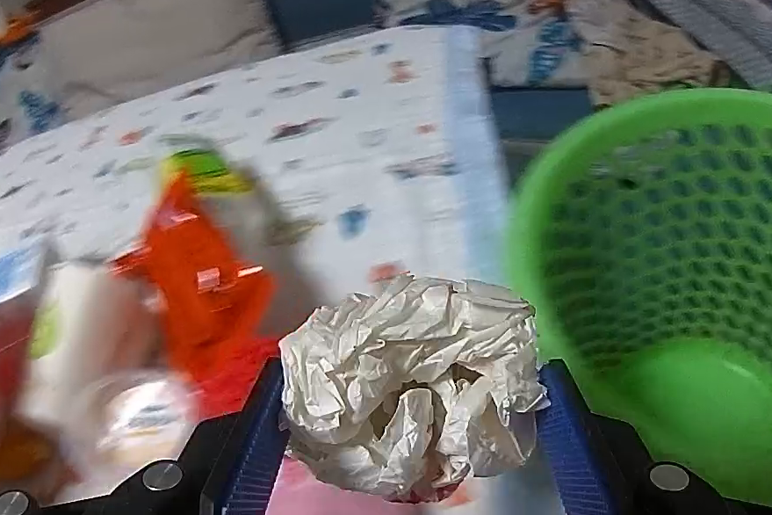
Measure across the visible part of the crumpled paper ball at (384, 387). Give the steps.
Physical span ≈ 5.1 cm
Endpoints: (283, 389), (540, 386)
Span in the image = √((540 − 283)² + (389 − 386)²) = 257 px
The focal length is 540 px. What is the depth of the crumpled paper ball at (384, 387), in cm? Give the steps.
Depth = focal length × physical span ÷ span in the image = 540 × 5.1 ÷ 257 = 10.7 cm
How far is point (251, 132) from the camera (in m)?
0.495
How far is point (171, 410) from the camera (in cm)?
22.9
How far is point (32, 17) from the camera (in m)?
1.364
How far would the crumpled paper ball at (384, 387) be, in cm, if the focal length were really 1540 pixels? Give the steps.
Depth = focal length × physical span ÷ span in the image = 1540 × 5.1 ÷ 257 = 30.6 cm
